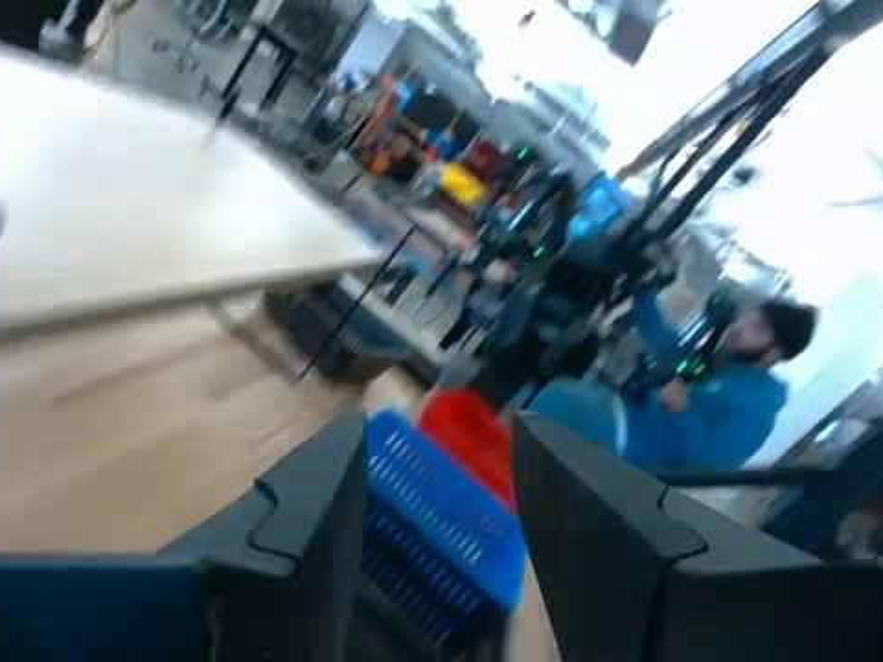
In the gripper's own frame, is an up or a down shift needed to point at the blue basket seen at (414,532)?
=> down
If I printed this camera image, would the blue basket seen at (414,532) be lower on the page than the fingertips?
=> yes
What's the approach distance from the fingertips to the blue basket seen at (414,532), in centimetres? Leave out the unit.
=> 21.9
